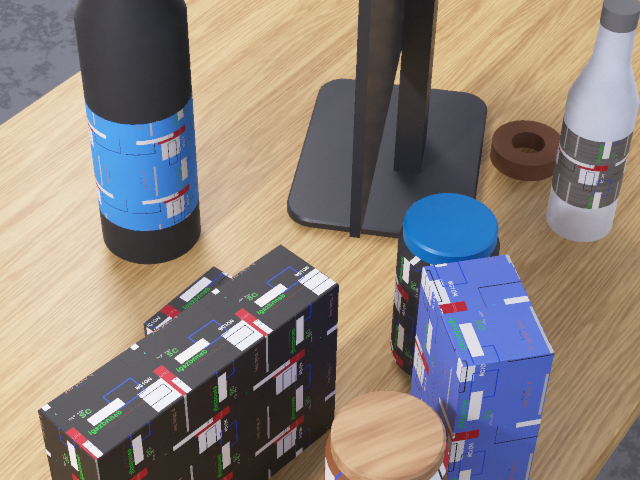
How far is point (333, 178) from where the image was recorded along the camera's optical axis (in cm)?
123.1

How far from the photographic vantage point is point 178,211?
113.1 centimetres

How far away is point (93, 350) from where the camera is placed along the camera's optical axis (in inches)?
42.66

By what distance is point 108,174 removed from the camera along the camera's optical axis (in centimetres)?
109.8

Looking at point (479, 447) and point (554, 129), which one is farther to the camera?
point (554, 129)

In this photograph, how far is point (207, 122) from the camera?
130.5 cm

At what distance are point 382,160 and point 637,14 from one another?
0.983 feet

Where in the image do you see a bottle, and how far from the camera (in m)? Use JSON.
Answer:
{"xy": [597, 131], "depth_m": 1.102}

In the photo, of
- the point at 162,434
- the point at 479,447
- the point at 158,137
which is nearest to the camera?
the point at 162,434

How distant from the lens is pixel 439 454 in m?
0.851

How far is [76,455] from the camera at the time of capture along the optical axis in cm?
82.7

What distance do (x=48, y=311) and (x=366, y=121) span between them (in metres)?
0.356

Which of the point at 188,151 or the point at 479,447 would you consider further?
the point at 188,151

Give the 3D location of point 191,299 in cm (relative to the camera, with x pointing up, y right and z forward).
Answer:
(-4.9, -10.5, 108.5)

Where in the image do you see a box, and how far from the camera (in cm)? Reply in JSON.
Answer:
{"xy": [209, 386], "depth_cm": 86.2}

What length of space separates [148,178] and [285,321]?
0.830 ft

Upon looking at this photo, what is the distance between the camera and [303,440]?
100.2cm

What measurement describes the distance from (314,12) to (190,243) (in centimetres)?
39.4

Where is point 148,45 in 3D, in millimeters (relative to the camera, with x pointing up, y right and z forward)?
(148, -130, 1005)
